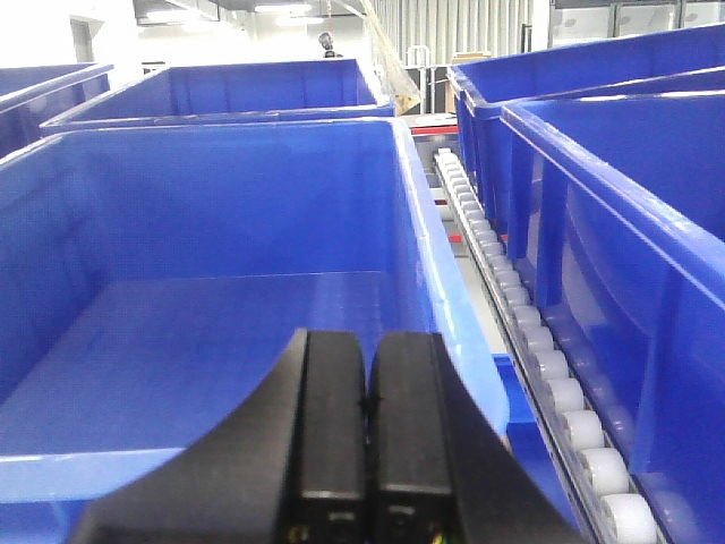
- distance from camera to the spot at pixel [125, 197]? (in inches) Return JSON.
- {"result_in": 21.6}
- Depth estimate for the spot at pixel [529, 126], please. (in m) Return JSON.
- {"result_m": 0.468}
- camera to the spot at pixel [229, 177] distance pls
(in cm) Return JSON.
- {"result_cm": 54.1}
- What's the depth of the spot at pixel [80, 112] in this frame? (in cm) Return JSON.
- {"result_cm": 63.2}
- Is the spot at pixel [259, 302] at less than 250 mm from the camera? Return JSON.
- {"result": false}
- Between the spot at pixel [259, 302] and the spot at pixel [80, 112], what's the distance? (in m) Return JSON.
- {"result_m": 0.310}
